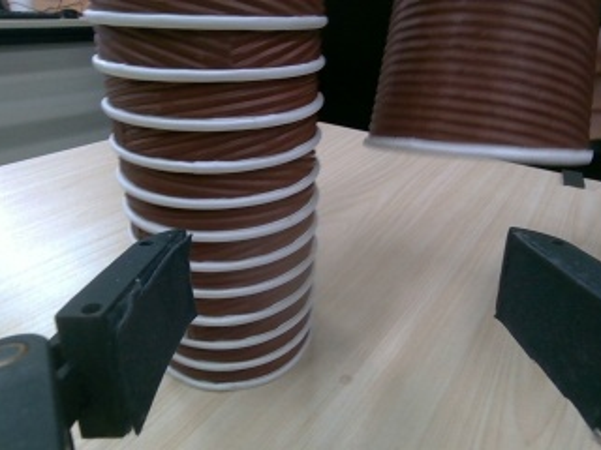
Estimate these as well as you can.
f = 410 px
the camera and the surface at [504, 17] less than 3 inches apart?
no

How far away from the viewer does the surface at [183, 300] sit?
3.8 inches

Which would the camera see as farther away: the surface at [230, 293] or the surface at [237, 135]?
the surface at [230, 293]

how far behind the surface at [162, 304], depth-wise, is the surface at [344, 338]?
5.7 inches

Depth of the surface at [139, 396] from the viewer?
2.9 inches

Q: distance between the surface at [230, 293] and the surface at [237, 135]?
2.6 inches

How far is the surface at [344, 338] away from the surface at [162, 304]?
6.3 inches

